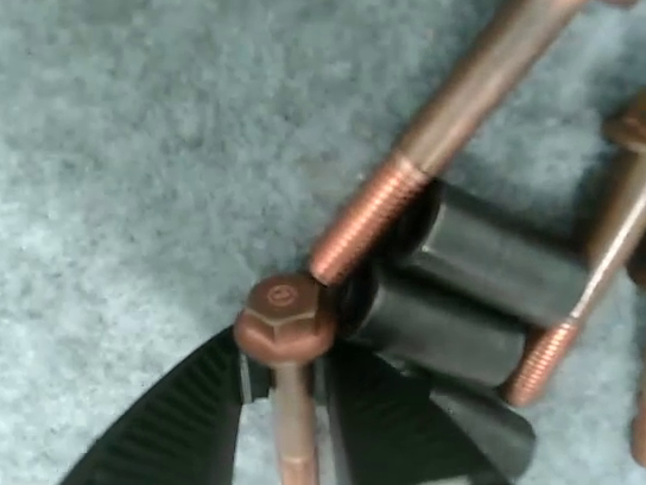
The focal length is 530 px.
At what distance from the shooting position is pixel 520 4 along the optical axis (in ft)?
0.261

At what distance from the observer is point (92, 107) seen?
9.3 centimetres

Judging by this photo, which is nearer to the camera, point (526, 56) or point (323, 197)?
point (526, 56)

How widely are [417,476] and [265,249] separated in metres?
0.051

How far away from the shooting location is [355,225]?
0.324 feet

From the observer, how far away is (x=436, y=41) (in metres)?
0.092

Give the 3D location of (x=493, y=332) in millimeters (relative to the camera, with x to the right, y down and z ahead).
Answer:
(33, 18, 106)

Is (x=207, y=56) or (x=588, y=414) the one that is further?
(x=588, y=414)

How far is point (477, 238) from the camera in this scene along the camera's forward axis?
9.4 centimetres

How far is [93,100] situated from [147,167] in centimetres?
1.4

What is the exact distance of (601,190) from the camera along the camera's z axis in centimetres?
10.7

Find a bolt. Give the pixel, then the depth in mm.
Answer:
[286,320], 98 mm

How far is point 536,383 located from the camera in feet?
0.401

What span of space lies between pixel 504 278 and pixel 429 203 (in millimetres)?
20

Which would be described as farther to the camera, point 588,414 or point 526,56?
point 588,414

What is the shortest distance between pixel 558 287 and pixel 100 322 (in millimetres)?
93

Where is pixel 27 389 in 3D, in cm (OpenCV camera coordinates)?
(-6.8, 3.4, 12.3)

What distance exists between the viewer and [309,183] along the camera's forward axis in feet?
0.337
